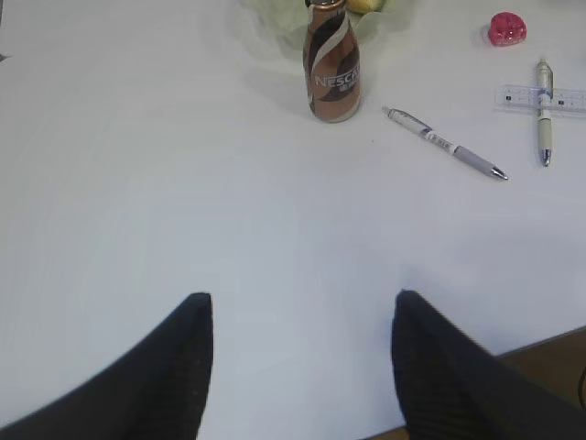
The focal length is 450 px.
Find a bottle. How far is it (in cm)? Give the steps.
Position in the image: (330, 49)
Endpoints: (303, 61), (359, 60)
Apparent size = √((359 - 303)² + (61 - 60)²) = 56 px
Physical size ≈ 5.5 cm
Distance from the camera = focal length × physical size / apparent size = 450 × 5.5 / 56 = 44.2 cm
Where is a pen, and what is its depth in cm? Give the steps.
Position in the image: (396, 115)
Endpoints: (384, 107), (506, 180)
Apparent size = √((506 - 384)² + (180 - 107)²) = 142 px
Physical size ≈ 14.9 cm
Distance from the camera = focal length × physical size / apparent size = 450 × 14.9 / 142 = 47.2 cm
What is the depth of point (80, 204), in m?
0.491
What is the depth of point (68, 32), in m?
0.660
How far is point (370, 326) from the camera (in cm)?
37.9
